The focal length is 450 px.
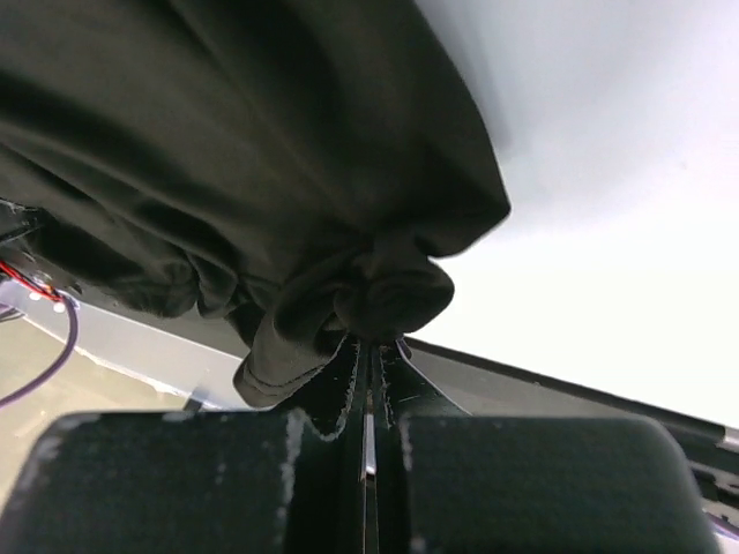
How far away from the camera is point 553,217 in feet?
0.422

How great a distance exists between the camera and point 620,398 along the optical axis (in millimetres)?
202

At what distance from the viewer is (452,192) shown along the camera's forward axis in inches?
4.88

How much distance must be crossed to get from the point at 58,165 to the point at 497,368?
0.212 metres

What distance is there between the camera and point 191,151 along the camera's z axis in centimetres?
15.1

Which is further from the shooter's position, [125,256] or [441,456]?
[125,256]

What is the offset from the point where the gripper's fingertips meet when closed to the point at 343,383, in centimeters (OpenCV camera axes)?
(-0.5, 0.4, -5.7)

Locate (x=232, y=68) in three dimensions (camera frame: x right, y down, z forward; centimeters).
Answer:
(-3.5, -5.3, 11.1)

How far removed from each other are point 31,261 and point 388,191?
38.4 centimetres

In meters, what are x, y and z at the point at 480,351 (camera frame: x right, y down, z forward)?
(0.051, 0.034, 0.215)

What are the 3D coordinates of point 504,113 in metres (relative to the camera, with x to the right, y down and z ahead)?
(0.031, -0.040, 0.107)

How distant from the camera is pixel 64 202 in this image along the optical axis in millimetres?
214

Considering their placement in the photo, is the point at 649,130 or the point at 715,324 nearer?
the point at 649,130

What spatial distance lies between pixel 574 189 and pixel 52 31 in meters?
0.154

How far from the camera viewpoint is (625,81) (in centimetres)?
9.1

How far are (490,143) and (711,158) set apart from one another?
0.048 meters

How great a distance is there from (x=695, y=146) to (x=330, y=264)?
106 millimetres

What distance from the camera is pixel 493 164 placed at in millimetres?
115

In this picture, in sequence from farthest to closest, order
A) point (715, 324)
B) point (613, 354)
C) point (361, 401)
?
point (613, 354) → point (715, 324) → point (361, 401)

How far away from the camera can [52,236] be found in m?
0.273

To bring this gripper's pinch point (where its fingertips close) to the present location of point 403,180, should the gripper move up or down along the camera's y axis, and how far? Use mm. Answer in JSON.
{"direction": "up", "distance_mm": 45}

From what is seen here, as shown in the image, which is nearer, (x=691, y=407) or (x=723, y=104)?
(x=723, y=104)

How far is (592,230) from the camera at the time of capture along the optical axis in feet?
0.415

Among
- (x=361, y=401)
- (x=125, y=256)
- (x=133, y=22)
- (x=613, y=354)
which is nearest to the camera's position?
(x=361, y=401)

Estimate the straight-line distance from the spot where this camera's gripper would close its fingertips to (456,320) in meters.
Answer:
0.062

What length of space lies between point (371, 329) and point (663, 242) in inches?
3.29

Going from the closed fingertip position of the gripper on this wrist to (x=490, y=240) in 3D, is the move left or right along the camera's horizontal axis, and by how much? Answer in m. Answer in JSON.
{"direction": "right", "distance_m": 0.039}
